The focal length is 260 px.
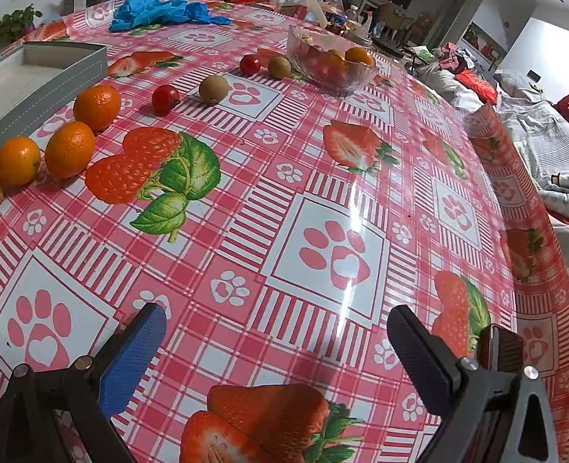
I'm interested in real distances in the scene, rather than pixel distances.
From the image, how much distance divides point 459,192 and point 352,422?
0.274 m

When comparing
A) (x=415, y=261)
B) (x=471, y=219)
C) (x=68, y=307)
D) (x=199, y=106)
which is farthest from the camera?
(x=471, y=219)

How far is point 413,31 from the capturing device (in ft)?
11.626

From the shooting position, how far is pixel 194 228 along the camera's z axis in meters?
0.137

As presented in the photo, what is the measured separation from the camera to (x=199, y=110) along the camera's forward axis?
0.192 meters

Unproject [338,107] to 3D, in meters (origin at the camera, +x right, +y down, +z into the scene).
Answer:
(0.060, -0.136, 0.262)

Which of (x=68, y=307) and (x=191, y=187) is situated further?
(x=191, y=187)

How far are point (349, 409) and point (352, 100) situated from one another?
31.2 centimetres

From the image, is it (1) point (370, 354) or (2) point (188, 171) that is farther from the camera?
(2) point (188, 171)

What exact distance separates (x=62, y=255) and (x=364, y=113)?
1.014 feet

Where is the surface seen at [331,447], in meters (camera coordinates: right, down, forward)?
(0.024, 0.105, 0.095)

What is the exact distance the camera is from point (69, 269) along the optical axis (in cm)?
10.1

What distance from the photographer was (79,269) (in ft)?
0.339

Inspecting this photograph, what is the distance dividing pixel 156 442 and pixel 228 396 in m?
0.042

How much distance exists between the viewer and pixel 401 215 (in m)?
0.197

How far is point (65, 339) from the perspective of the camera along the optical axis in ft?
0.276

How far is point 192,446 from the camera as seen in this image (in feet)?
0.263

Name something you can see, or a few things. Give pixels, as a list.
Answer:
- glass bowl (332, 65)
